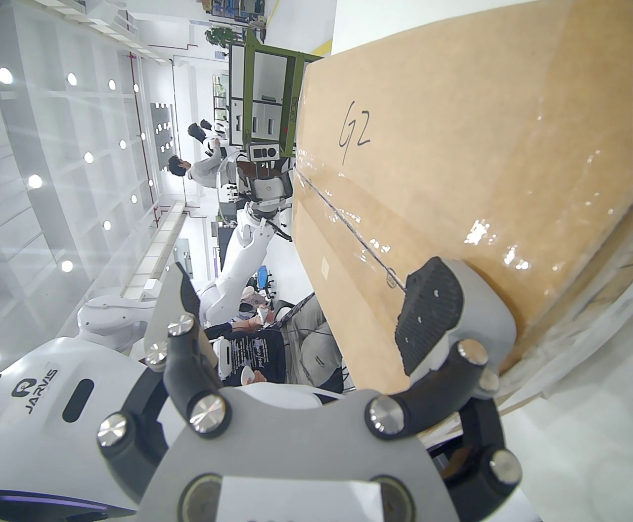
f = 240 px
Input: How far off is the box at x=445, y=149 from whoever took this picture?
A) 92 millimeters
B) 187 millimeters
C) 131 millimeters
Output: A
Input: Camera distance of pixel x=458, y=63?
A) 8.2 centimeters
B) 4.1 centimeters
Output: A
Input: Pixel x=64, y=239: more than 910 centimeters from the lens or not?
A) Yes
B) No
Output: B
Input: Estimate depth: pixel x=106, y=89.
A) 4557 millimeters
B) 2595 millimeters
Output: A
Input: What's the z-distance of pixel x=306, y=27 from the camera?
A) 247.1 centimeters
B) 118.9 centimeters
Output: A
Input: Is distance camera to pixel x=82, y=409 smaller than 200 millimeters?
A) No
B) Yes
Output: A
